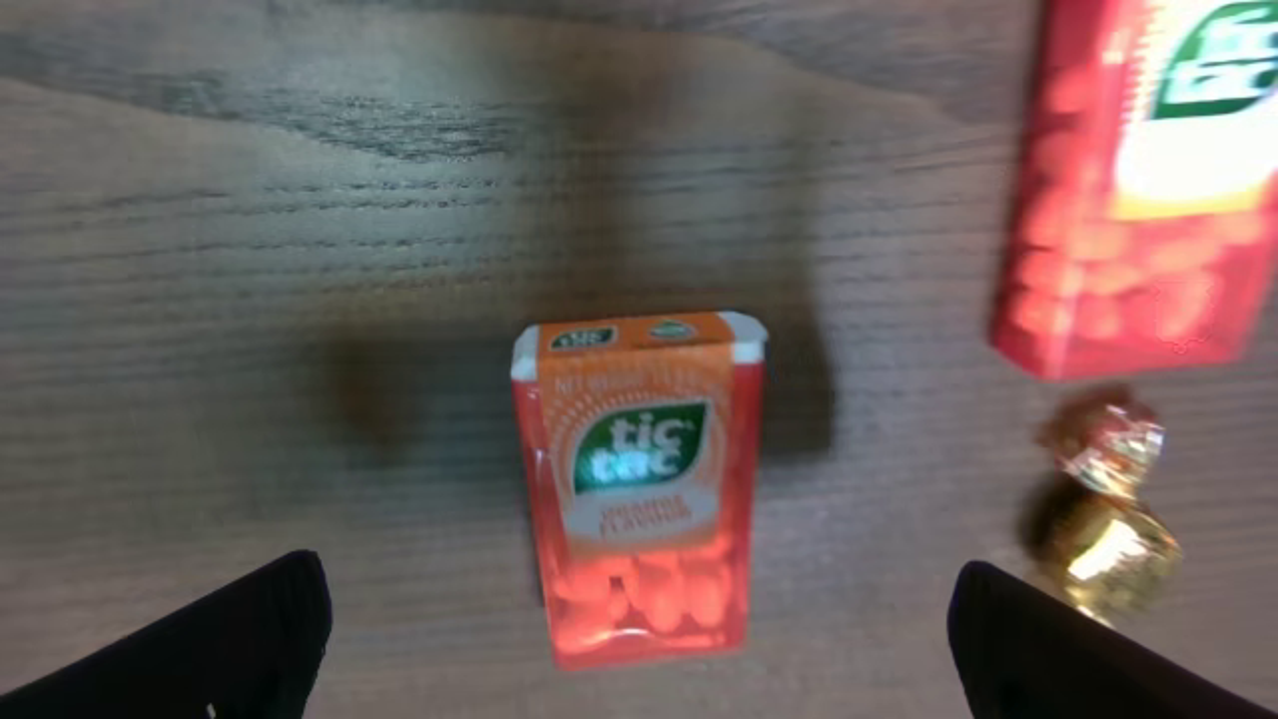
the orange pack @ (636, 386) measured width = 3.6 cm
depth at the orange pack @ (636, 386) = 9.8 cm
